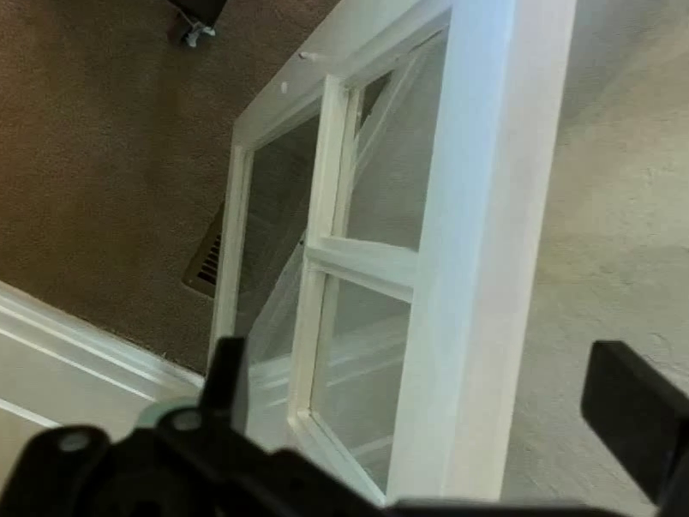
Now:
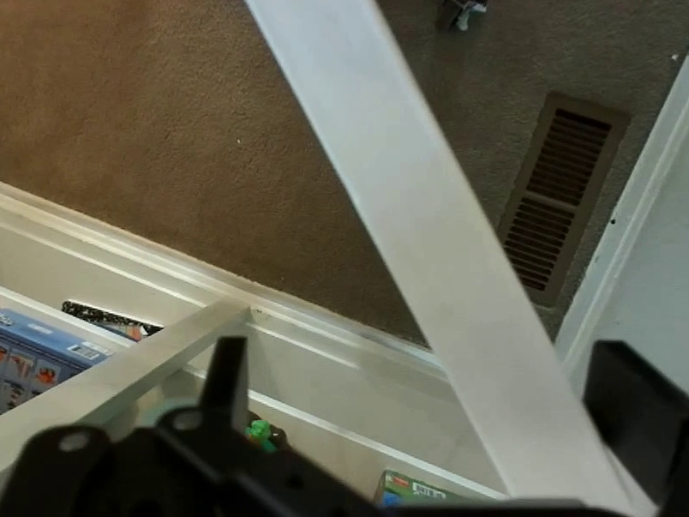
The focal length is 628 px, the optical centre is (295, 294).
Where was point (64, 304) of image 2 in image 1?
out of view
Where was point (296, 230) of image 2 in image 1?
[3, 208]
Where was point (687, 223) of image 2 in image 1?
hidden
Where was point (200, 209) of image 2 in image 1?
out of view
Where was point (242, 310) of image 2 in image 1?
out of view
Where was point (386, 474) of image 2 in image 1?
hidden
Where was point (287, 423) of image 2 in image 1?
out of view
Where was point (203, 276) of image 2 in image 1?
out of view
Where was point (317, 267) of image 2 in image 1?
[22, 250]
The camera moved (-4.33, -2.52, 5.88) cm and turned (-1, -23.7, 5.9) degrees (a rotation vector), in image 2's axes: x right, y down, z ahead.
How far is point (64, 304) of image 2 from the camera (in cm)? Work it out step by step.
In image 1: out of view, so can't triangulate
Depth by eye ≈ 111.4 cm
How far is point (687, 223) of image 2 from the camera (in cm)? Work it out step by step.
In image 1: hidden, so can't triangulate
Depth by eye ≈ 83.2 cm
